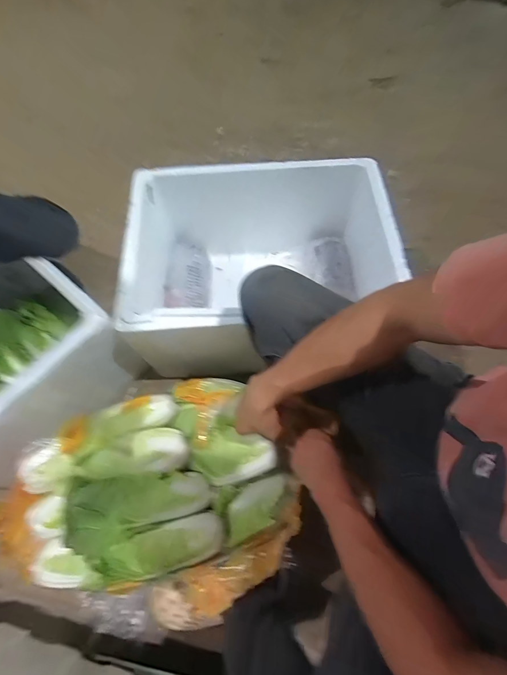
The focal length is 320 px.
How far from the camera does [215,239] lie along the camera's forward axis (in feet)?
3.355

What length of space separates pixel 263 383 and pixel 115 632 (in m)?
0.685

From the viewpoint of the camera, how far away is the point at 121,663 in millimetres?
568

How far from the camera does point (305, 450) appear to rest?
540mm

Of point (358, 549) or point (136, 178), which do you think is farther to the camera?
point (136, 178)

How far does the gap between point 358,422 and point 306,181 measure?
618 millimetres

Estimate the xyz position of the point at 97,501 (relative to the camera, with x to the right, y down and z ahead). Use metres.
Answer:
(-0.284, 0.298, 0.582)

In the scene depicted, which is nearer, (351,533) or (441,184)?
(351,533)

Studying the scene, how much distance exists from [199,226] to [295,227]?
291 millimetres

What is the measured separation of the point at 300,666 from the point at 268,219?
37.37 inches

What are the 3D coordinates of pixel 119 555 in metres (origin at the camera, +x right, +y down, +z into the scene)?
(-0.230, 0.372, 0.549)

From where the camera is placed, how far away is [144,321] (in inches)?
24.94

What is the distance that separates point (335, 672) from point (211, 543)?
267mm

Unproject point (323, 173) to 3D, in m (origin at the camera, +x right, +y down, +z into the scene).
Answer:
(0.174, -0.408, 0.799)

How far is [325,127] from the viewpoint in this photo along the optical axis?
1.322m

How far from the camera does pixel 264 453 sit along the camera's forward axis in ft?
1.977

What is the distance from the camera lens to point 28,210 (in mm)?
718

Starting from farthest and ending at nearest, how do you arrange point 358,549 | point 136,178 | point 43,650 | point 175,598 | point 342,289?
point 342,289, point 136,178, point 175,598, point 43,650, point 358,549

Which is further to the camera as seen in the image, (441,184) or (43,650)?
(441,184)

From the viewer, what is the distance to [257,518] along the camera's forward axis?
1.945 ft

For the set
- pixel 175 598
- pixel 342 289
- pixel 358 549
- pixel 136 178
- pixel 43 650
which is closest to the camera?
pixel 358 549

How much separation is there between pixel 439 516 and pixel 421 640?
0.150 metres

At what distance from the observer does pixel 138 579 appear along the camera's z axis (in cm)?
55.5
